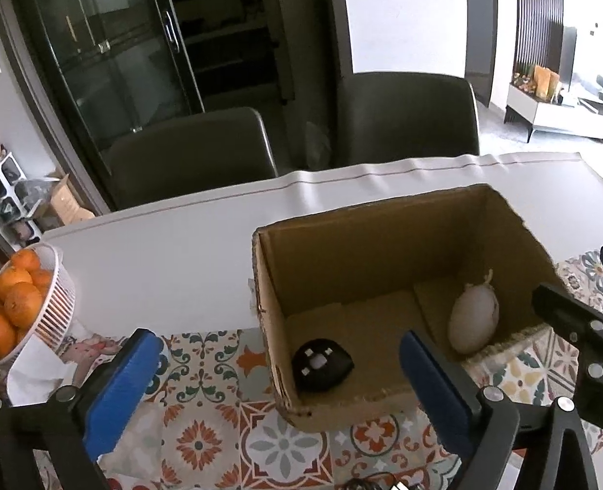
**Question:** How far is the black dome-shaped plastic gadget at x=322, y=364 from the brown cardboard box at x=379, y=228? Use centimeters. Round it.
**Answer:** roughly 14 centimeters

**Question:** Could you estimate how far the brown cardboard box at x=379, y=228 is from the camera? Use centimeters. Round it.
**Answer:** Approximately 26 centimeters.

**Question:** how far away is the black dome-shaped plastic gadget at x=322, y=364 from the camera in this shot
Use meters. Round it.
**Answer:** Maybe 0.28 meters.

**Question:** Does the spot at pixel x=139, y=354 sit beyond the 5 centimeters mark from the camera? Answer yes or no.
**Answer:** Yes.

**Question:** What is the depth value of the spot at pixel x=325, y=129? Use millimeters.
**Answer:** Somewhere near 1589 millimeters.

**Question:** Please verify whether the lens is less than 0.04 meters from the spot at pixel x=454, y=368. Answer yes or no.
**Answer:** No.

